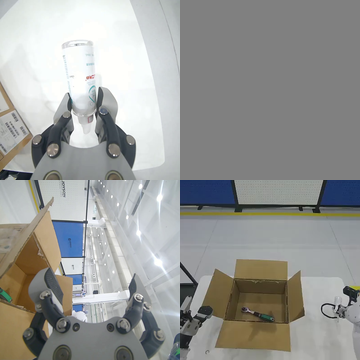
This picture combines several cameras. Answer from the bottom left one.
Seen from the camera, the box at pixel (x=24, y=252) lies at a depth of 34 cm.
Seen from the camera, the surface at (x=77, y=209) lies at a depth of 197 cm.
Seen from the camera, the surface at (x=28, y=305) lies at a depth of 39 cm.
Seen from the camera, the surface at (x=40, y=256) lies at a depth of 37 cm.
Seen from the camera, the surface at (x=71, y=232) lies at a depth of 245 cm.
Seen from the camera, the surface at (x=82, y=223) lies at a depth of 226 cm.
